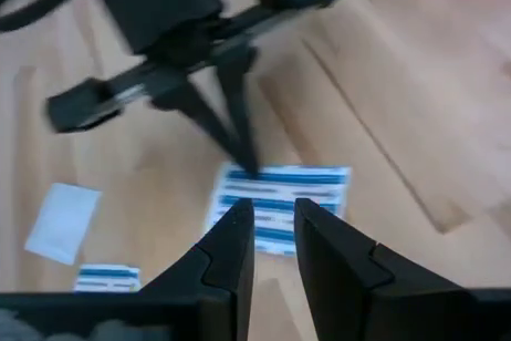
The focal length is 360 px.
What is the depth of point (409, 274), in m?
0.065
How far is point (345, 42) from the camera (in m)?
0.251
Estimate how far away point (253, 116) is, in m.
0.259
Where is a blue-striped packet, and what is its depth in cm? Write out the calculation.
Pixel: (287, 182)
Edge pixels: (276, 253), (278, 166)
Size in the image = sqrt((278 - 276)**2 + (253 - 166)**2) = 87 px
Real size ~ 5.5 cm
Distance from the camera = focal length * real size / size in the image = 360 * 5.5 / 87 = 22.8 cm
